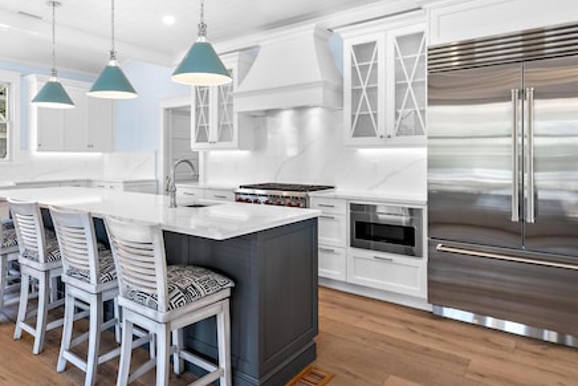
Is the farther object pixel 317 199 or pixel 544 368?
pixel 317 199

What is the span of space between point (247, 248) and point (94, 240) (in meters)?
0.84

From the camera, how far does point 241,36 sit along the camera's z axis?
16.2ft

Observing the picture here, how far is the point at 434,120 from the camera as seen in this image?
3.43 metres

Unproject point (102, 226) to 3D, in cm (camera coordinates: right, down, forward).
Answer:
(-140, 25, 303)

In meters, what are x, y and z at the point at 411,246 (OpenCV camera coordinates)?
(0.99, 0.42, 3.67)

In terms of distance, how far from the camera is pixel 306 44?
4.16m

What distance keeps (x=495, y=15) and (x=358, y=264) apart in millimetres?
2257

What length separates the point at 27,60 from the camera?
5668mm

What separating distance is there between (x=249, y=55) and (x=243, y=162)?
1.34 meters

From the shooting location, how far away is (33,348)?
104 inches

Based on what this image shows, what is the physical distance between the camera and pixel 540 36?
3009 mm

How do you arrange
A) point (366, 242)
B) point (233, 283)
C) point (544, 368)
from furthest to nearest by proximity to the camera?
point (366, 242)
point (544, 368)
point (233, 283)

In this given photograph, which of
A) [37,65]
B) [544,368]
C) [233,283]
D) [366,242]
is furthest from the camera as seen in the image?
[37,65]

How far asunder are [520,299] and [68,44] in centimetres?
506

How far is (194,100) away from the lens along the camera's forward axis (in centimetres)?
521

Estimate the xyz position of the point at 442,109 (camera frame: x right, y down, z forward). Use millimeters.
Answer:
(1169, -660, 3389)

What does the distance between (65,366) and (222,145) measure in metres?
3.06

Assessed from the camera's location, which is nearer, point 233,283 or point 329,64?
point 233,283

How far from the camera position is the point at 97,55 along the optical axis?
5742 mm

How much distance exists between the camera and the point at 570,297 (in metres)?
3.06

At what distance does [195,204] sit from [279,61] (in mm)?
2010

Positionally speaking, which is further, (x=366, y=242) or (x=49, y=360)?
(x=366, y=242)
